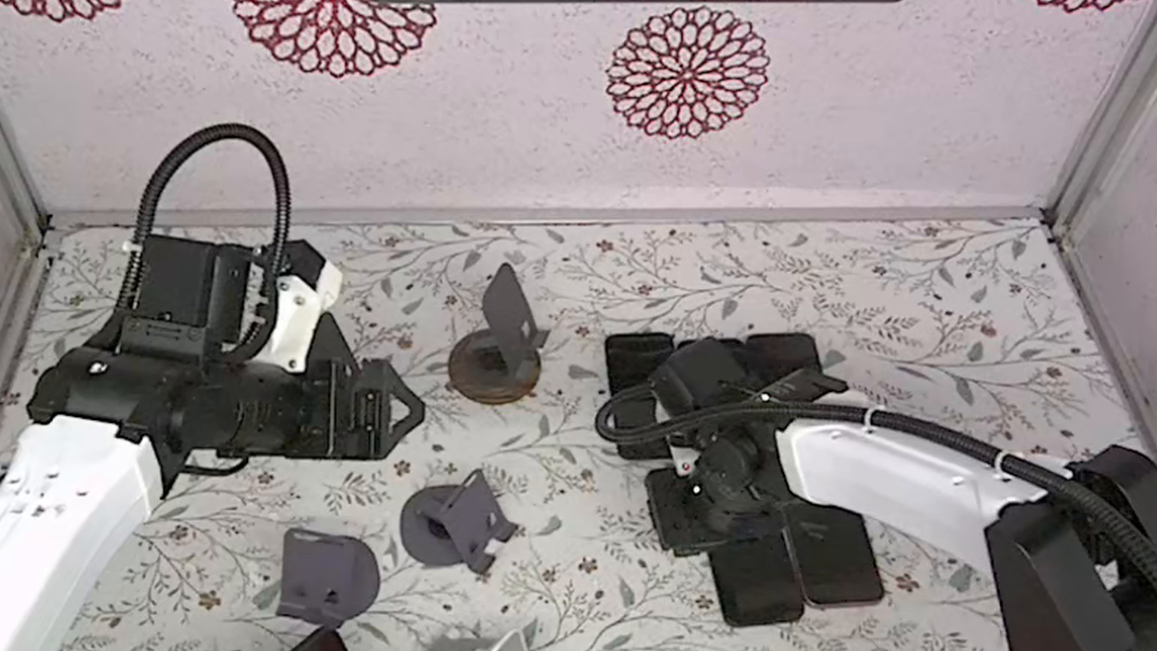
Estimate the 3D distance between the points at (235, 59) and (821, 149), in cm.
64.7
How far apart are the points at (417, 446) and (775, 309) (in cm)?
40.9
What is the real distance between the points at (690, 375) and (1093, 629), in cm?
33.7
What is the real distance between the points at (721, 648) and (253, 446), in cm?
45.2
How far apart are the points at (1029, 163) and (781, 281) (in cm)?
33.8
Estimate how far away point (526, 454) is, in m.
1.041
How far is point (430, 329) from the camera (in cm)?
114.5
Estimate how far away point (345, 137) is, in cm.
120.7
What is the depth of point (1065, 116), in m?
1.187
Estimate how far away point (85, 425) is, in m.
0.549
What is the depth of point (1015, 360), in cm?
111.8
